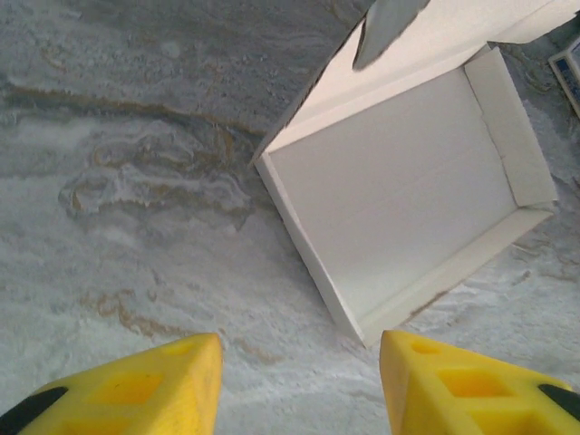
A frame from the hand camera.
**Question:** Tool tip moves 0.1 meters along its heading. Still short of the paper box at 403,168 afterwards?
**Answer:** yes

**Question:** Is the robot's tool lined up with the paper box at 403,168, allowing 0.03 meters of error?
**Answer:** no

